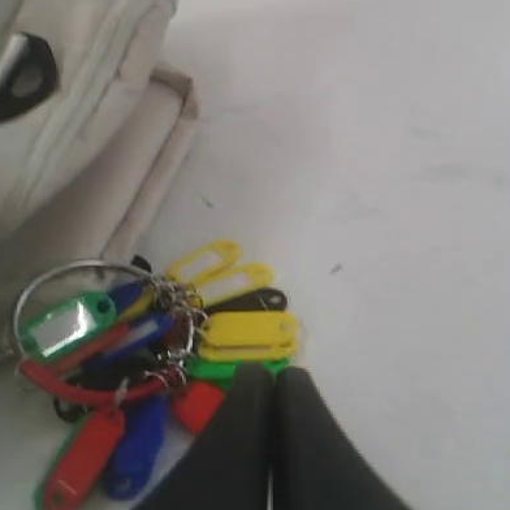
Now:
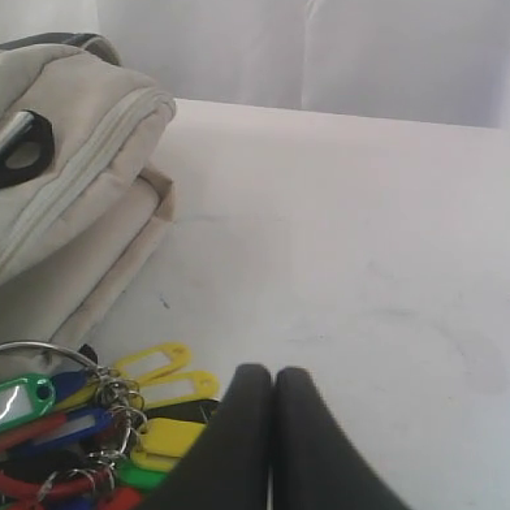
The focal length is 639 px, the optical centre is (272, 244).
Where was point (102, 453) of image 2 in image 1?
[169, 354]
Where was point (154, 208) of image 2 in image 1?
[179, 109]
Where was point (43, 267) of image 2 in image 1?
[78, 189]
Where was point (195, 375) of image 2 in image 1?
[249, 268]
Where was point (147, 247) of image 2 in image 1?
[179, 151]
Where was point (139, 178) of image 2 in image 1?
[155, 81]
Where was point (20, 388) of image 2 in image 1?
[80, 307]
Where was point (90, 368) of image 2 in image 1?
[144, 278]
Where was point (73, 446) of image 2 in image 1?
[142, 351]
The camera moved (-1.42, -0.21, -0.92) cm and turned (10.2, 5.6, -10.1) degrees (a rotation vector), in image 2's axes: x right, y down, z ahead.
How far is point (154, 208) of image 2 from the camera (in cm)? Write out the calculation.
Match in image 1: (179, 109)
Lens distortion: small
Corrected for the turn = (179, 109) rotated by (-10.2, -5.6, 10.1) degrees = (132, 203)
Parallax in x = 132 − 154 = -22 px
Pixels from centre = 132 − 272 = -140 px
Depth = (focal length × move right − pixels from centre × move ahead) / parallax = (639 × (-1.42) − (-140) × (-0.92)) / (-22) = (-907.38 − 128.8) / (-22) = -1036.18 / (-22) = 47.1 cm
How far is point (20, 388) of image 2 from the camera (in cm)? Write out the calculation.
Match in image 1: (80, 307)
Lens distortion: small
Corrected for the turn = (80, 307) rotated by (-10.2, -5.6, 10.1) degrees = (-16, 386)
Parallax in x = -16 − 20 = -36 px
Pixels from centre = -16 − 272 = -288 px
Depth = (focal length × move right − pixels from centre × move ahead) / parallax = (639 × (-1.42) − (-288) × (-0.92)) / (-36) = (-907.38 − 264.96) / (-36) = -1172.34 / (-36) = 32.6 cm
